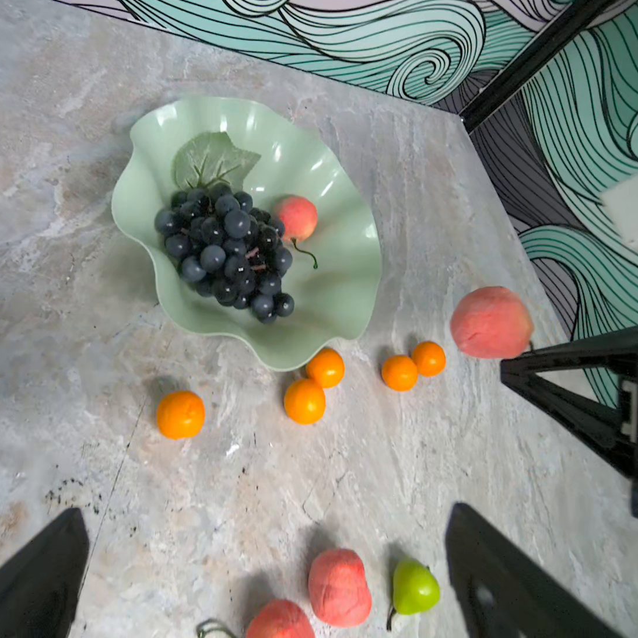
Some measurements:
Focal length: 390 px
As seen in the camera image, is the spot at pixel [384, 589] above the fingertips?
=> No.
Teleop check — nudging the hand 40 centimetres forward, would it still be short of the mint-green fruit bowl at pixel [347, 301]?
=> no
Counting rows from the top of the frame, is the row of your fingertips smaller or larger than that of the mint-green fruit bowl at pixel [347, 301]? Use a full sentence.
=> The row number is larger for the fingertips.
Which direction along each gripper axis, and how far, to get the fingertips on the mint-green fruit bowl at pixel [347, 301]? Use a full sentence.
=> You'd move 7.0 centimetres to the right, 6.4 centimetres down and 23.2 centimetres forward.
